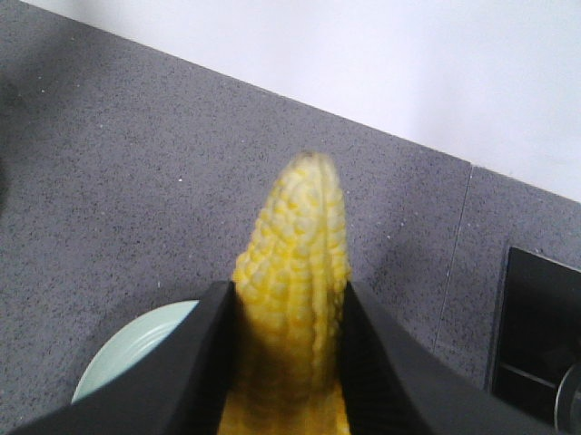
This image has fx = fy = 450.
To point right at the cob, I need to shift zero centimetres right and two centimetres up.
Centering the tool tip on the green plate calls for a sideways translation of thirteen centimetres left.
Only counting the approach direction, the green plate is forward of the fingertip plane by twenty-four centimetres.
